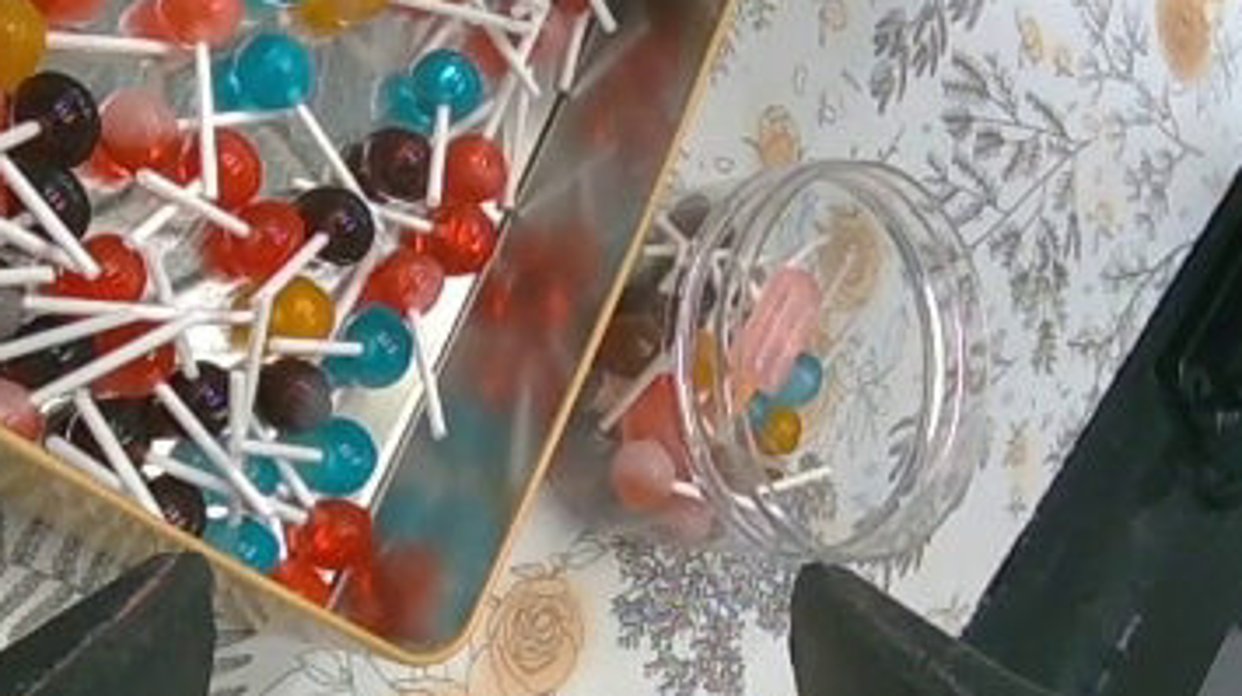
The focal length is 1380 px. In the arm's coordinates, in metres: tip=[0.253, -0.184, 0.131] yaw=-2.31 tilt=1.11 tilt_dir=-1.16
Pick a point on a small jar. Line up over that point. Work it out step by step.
Small jar: pixel (792, 368)
Spot straight below the gripper: (84, 567)
Error right in the picture ≈ 0.154 m
Error up in the picture ≈ 0.045 m
Picture right, in the arm's axes = (cos(yaw), sin(yaw)) = (cos(-2.31), sin(-2.31)) = (-0.674, -0.739)
Picture up, in the arm's axes = (-sin(yaw), cos(yaw)) = (0.739, -0.674)
Move = error right × picture right + error up × picture up = 0.154 × (-0.674, -0.739) + 0.045 × (0.739, -0.674) = (-0.071, -0.144) m
Goal = tip + move = (0.253, -0.184) + (-0.071, -0.144) = (0.182, -0.328) m
Distance to move = √((-0.071)² + (-0.144)²) = 0.161 m
Lined up before the move (within 0.02 m)? 0.161 ≥ 0.02, so no
